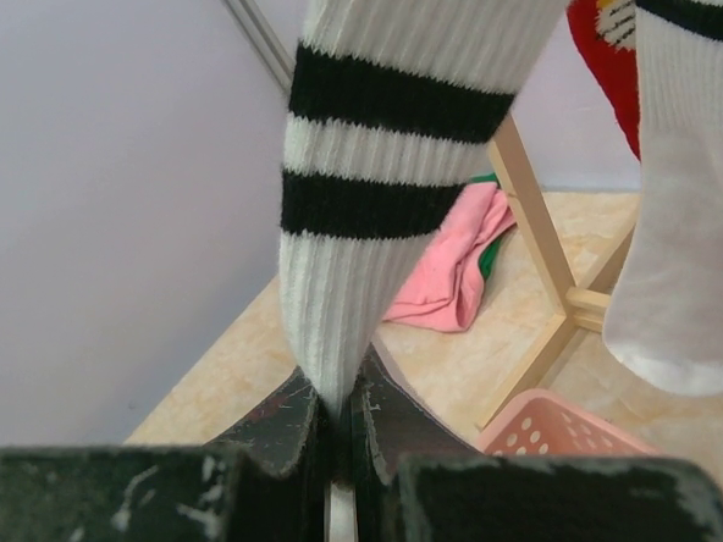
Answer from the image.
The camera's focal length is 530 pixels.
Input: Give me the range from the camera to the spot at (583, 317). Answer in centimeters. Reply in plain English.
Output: The camera is separated from the spot at (583, 317) by 45.4 centimeters.
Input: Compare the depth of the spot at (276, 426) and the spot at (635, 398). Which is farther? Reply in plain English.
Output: Of the spot at (276, 426) and the spot at (635, 398), the more remote from the camera is the spot at (635, 398).
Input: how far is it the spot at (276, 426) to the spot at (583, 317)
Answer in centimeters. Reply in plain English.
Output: Measured point to point, the spot at (276, 426) and the spot at (583, 317) are 42.3 centimeters apart.
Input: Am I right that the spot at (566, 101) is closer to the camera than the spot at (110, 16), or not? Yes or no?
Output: yes
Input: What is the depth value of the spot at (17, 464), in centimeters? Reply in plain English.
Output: The range from the camera to the spot at (17, 464) is 3.3 centimeters.
